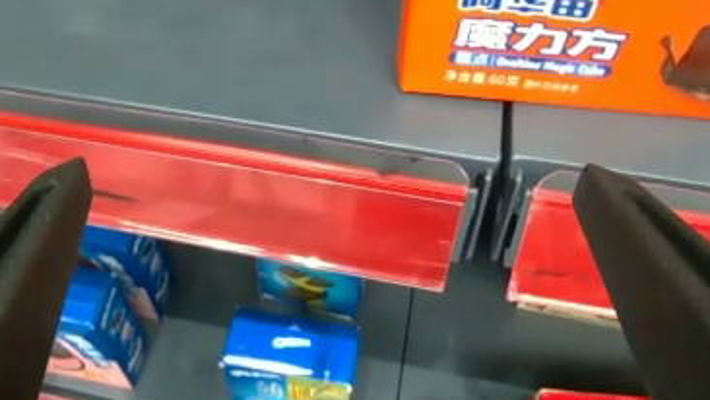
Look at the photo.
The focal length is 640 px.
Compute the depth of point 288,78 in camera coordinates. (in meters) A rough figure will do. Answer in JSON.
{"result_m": 0.23}
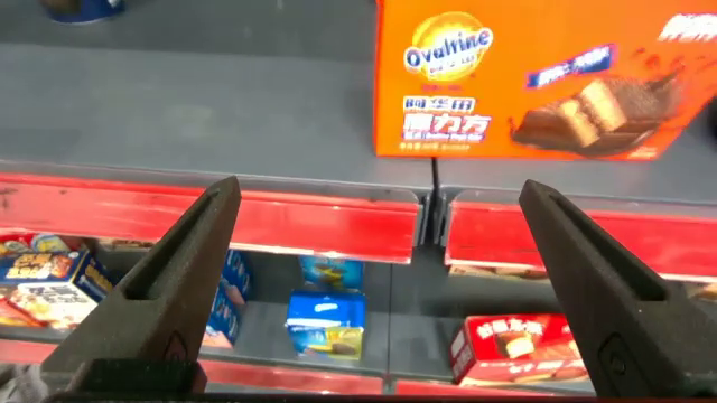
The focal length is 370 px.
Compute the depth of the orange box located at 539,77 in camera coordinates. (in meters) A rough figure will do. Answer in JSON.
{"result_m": 0.19}
